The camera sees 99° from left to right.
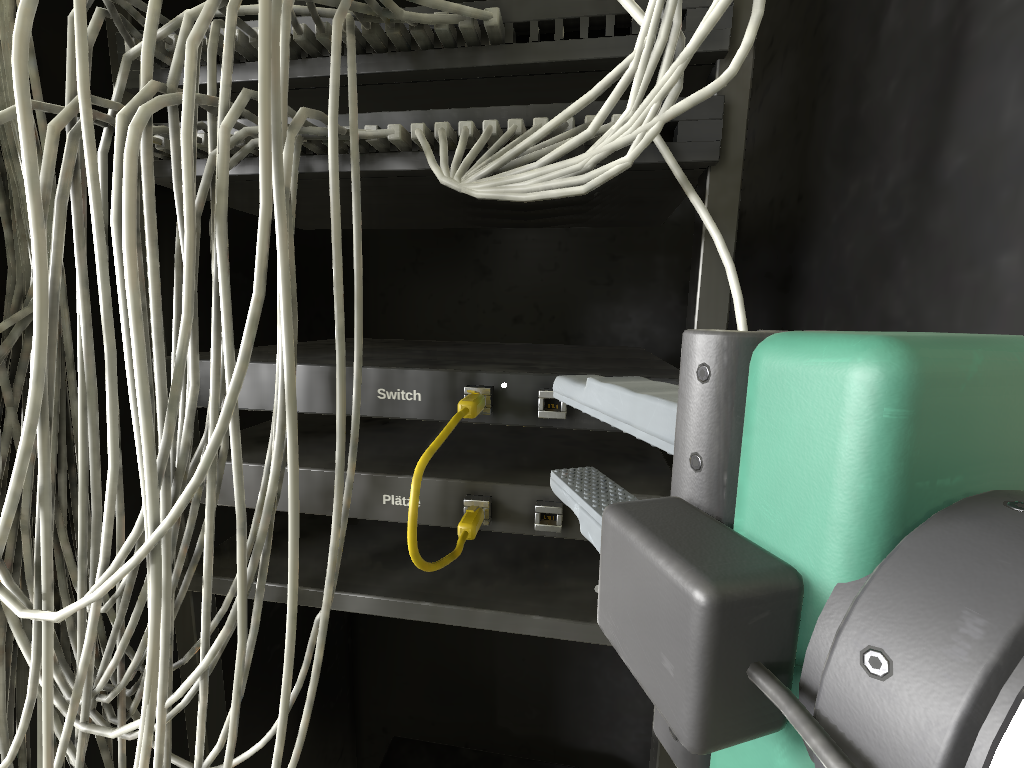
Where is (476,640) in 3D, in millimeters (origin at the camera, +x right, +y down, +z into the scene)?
(-78, 566, 972)

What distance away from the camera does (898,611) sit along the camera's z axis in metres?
0.060

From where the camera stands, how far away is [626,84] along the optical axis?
0.751 feet

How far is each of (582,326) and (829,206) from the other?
0.491 meters

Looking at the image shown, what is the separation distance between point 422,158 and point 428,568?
29.5 centimetres

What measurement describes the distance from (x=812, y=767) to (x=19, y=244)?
0.563 metres

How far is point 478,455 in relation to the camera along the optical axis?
1.451 feet

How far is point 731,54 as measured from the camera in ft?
1.005

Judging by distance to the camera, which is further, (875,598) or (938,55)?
(938,55)

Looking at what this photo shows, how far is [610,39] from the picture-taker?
30.7 centimetres

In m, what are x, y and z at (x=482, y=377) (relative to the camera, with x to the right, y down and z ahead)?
(-0.024, -0.005, 0.360)

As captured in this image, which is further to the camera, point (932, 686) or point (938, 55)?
point (938, 55)

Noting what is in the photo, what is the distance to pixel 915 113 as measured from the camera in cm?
26.8

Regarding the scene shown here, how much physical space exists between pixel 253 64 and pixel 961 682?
48.7cm

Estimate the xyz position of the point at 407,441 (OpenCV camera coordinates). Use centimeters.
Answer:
(-11.5, 6.3, 48.4)

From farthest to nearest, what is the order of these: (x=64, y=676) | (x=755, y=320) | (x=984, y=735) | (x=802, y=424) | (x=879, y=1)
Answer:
(x=755, y=320)
(x=64, y=676)
(x=879, y=1)
(x=802, y=424)
(x=984, y=735)

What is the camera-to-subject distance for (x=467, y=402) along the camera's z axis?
1.044 feet

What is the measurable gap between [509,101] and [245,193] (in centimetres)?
26.5

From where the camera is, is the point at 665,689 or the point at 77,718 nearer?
the point at 665,689

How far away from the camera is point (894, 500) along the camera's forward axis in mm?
66

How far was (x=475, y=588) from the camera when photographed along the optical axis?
1.389ft

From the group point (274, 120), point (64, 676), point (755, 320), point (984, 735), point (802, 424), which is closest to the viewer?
point (984, 735)

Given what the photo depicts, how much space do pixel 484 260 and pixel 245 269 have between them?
15.57 inches
